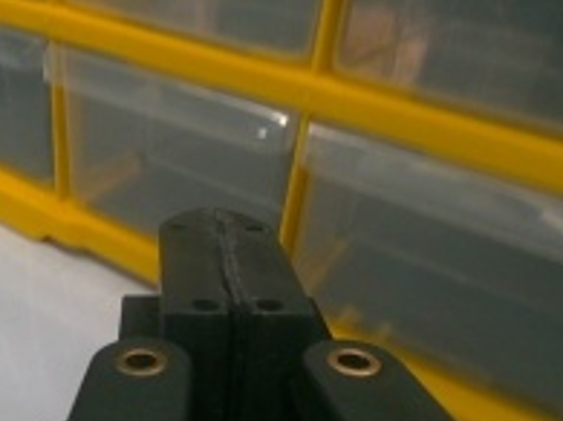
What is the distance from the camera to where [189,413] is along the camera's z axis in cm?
6.4

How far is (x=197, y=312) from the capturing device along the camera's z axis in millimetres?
81

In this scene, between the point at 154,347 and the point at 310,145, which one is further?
the point at 310,145

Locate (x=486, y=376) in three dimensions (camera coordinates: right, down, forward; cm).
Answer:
(6.9, 5.7, 23.0)

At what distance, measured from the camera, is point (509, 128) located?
0.194 m

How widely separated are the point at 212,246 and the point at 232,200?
0.148m

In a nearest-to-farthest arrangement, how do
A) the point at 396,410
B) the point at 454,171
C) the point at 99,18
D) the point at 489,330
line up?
the point at 396,410
the point at 454,171
the point at 489,330
the point at 99,18

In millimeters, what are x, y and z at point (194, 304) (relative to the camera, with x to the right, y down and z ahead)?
(-12, 13, 83)

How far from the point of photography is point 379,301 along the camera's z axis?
0.238 m

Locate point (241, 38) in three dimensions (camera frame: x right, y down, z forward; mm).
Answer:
(-15, -60, 223)

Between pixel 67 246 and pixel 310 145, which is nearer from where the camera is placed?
pixel 310 145

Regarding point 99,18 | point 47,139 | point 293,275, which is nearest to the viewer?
point 293,275

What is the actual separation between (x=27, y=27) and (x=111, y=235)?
9.9 centimetres

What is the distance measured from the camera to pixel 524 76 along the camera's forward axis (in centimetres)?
18.9

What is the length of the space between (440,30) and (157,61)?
101 mm

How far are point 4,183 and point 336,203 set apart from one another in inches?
7.16

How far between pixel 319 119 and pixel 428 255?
0.190 feet

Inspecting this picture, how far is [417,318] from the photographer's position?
0.764 ft

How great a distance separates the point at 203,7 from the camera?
0.740ft

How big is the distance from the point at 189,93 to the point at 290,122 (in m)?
0.042

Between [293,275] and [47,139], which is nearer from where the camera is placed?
[293,275]

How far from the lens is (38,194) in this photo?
0.999 ft

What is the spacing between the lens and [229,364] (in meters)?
0.084
